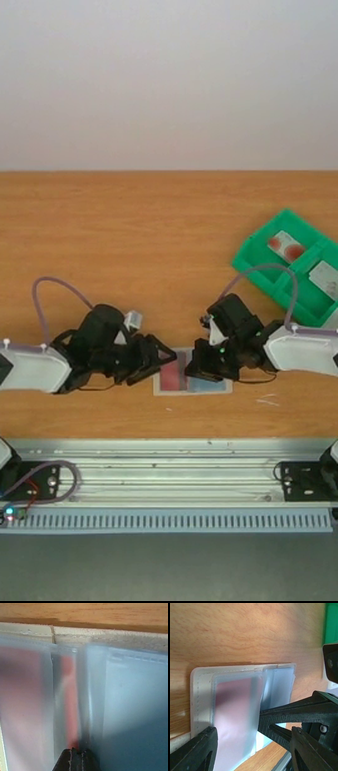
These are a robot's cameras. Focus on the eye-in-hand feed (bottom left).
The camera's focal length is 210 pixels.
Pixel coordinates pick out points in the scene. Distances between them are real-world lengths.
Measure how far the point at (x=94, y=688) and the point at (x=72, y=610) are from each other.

roughly 3.0 cm

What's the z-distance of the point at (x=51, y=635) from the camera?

roughly 8.4 cm

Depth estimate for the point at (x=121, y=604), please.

roughly 6.6 cm

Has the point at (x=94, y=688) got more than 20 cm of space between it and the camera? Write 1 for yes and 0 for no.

0

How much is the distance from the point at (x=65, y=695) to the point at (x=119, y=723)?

roughly 2.4 cm

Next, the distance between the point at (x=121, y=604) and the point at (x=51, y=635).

roughly 3.1 cm

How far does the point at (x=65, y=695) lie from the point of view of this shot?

roughly 8.5 cm

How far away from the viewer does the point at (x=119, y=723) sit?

roughly 7.2 cm

